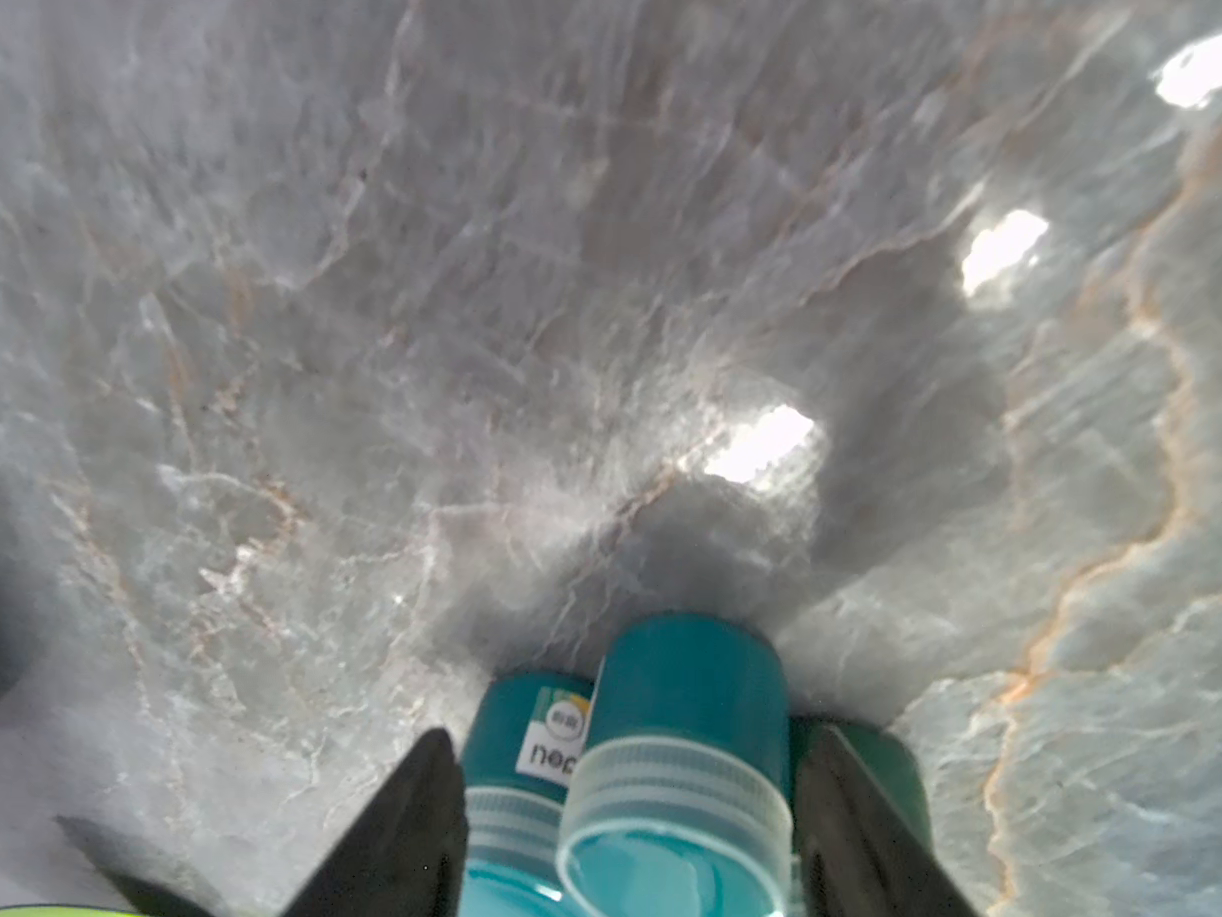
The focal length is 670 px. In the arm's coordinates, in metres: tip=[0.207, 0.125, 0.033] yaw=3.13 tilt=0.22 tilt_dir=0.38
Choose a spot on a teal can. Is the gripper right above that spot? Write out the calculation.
Teal can: at (683, 700)
Going straight down, the gripper lands at: (624, 776)
Offset right in the picture: about 0.007 m
Offset up in the picture: about 0.004 m
Picture right, in the arm's axes = (cos(yaw), sin(yaw)) = (cos(3.13), sin(3.13)) = (-1.000, 0.012)
Picture up, in the arm's axes = (-sin(yaw), cos(yaw)) = (-0.012, -1.000)
Move = offset right * picture right + offset up * picture up = 0.007 * (-1.000, 0.012) + 0.004 * (-0.012, -1.000) = (-0.007, -0.004) m
New position = tip + move = (0.207, 0.125) + (-0.007, -0.004) = (0.200, 0.121) m
Distance to move = sqrt((-0.007)^2 + (-0.004)^2) = 0.008 m
Lined up (within 0.02 m)? 0.008 < 0.02, so yes
